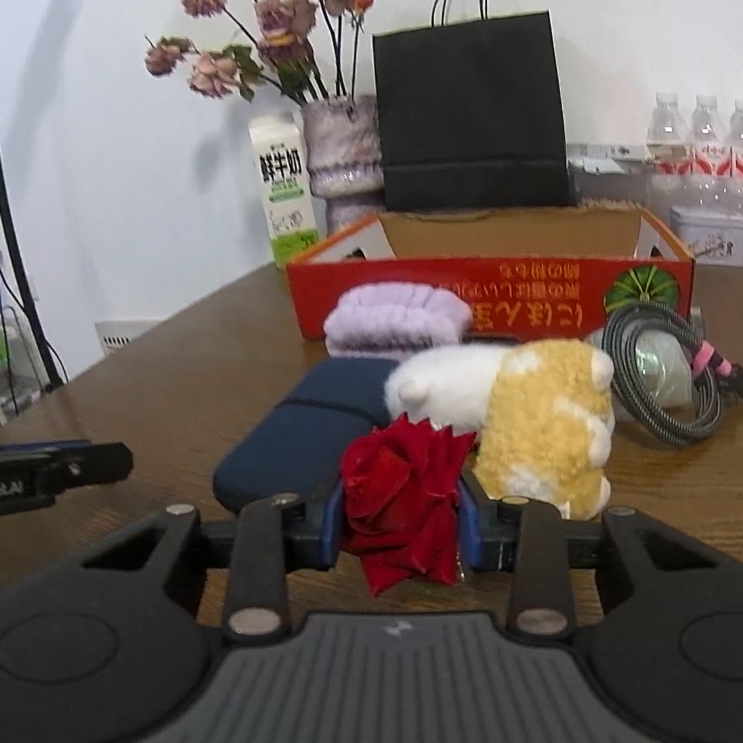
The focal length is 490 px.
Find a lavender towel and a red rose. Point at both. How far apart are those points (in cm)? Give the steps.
Lavender towel: pixel (379, 320), depth ≈ 34.0 cm
Red rose: pixel (400, 471), depth ≈ 12.4 cm
Gap in the image plane ≈ 5.9 cm
Depth gap = 34.0 - 12.4 = 21.6 cm
Distance = √(gap in the image plane² + depth gap²) = √(5.9² + 21.6²) = 22.4 cm
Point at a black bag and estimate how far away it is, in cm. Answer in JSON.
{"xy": [470, 107], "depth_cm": 57.1}
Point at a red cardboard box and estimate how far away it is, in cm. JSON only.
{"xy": [535, 273], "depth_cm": 33.9}
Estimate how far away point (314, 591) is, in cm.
18.2
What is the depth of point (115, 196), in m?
0.98
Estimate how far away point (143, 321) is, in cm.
111.6
